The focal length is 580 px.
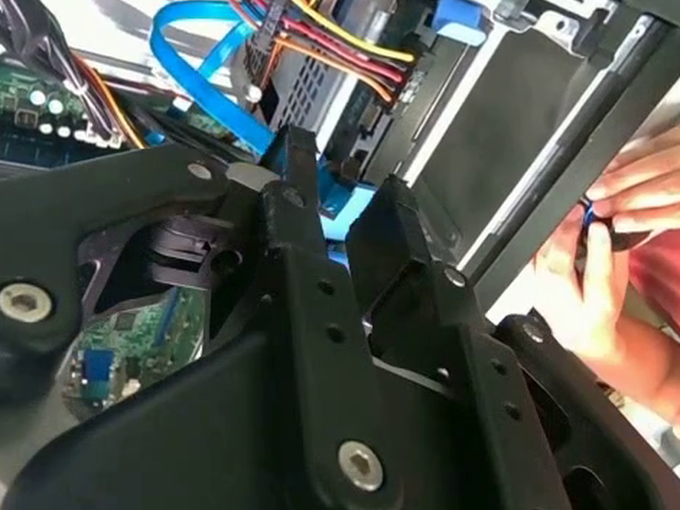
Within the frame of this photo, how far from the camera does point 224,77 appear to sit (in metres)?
0.317

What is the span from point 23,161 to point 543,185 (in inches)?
10.02

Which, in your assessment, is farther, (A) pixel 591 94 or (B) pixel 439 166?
(B) pixel 439 166

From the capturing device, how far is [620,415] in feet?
0.349

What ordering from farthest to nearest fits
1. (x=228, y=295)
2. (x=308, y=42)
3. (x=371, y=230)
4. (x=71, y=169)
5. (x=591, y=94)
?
(x=591, y=94) > (x=308, y=42) > (x=371, y=230) > (x=228, y=295) > (x=71, y=169)

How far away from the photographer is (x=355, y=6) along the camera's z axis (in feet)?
0.647

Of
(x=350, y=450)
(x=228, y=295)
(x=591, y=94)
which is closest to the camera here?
(x=350, y=450)

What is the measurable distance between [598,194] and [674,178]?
55mm

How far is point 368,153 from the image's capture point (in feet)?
0.697

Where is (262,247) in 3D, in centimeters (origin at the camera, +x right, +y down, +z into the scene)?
(-1.4, -0.1, 10.1)

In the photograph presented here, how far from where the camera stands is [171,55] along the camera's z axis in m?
0.161

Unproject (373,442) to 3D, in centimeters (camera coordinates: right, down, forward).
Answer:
(0.4, 2.2, 6.8)

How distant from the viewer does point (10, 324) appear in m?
0.061

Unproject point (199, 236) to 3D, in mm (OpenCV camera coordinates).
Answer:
(-25, -3, 103)

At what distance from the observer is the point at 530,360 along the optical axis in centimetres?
11.4

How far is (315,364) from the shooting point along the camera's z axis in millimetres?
74

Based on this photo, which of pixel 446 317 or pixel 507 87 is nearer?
pixel 446 317

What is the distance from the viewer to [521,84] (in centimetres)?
25.1

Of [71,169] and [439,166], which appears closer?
[71,169]

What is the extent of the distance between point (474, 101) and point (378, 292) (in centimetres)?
18.7

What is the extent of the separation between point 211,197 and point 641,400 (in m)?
0.799

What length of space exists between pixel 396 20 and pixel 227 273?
0.393ft

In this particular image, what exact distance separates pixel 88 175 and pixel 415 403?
2.44 inches
